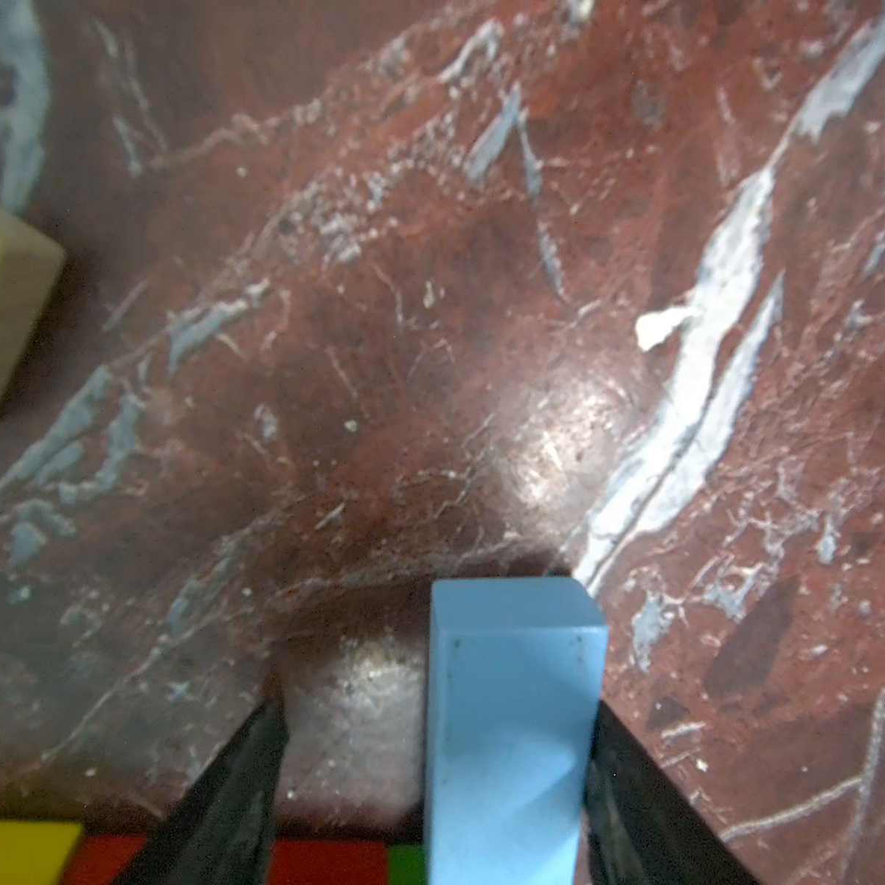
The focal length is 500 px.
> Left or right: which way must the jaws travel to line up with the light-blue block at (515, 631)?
Right.
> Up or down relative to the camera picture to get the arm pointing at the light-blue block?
Up.
